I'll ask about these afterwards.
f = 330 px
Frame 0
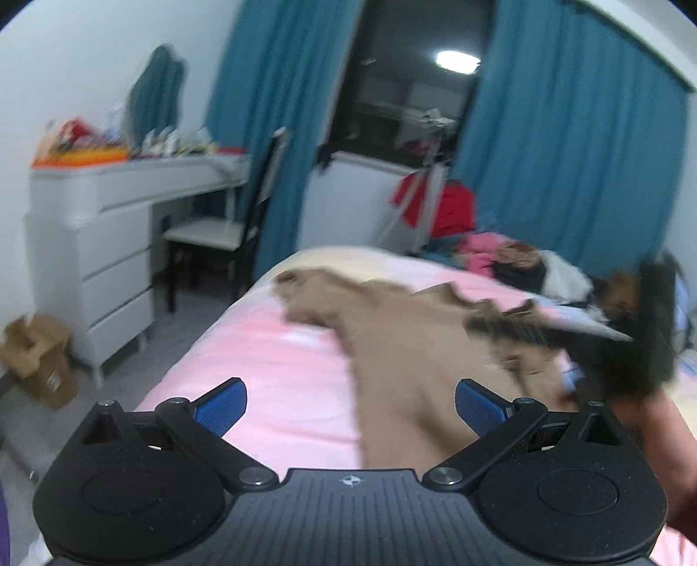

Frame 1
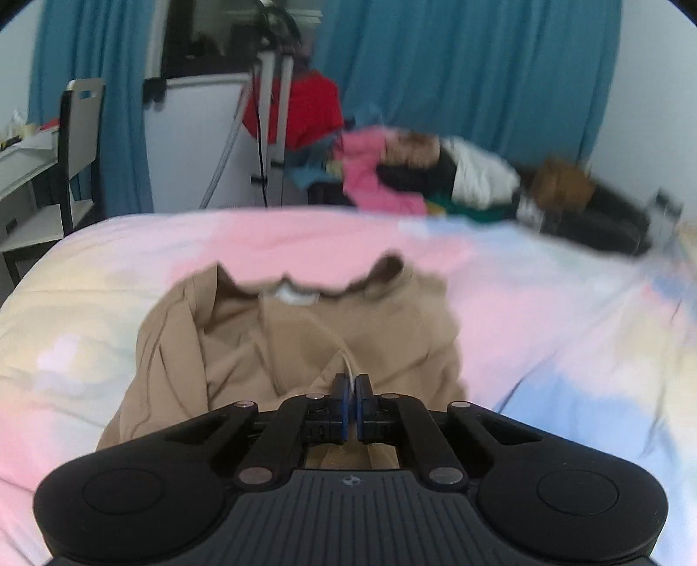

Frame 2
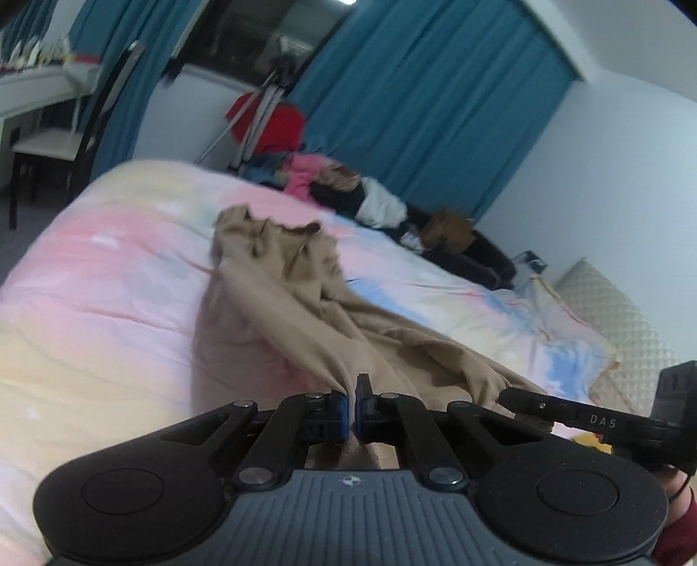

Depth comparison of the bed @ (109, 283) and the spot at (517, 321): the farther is the spot at (517, 321).
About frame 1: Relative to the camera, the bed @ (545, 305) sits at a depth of 13.5 inches.
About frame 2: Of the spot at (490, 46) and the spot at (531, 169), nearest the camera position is the spot at (490, 46).
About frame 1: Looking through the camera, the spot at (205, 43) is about 43.3 inches away.
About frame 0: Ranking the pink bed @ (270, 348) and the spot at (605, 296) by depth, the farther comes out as the spot at (605, 296).
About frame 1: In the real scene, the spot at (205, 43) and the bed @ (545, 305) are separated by 68.2 inches, point to point.
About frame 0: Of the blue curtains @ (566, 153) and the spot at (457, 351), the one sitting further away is the blue curtains @ (566, 153).
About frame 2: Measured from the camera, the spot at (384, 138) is 74.4 inches away.
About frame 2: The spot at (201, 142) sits 64.1 inches from the camera.
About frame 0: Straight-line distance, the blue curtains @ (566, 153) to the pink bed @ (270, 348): 77.5 inches.
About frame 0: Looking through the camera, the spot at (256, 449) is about 10.1 inches away.
